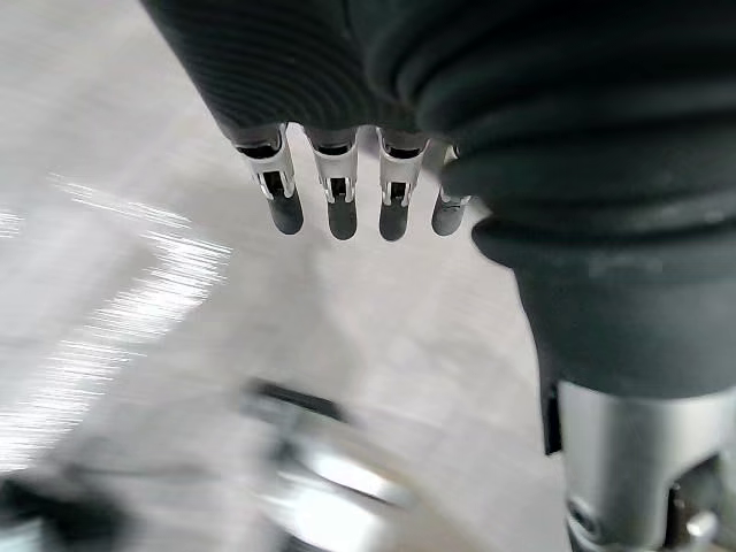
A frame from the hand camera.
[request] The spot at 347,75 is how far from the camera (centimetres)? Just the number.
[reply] 7.1
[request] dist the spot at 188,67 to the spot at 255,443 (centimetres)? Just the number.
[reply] 54.2
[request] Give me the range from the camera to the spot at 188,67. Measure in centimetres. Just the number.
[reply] 7.5
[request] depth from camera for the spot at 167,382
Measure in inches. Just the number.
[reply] 19.0
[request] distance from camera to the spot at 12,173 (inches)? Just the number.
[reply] 17.5
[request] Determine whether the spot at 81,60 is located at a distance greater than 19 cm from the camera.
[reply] yes
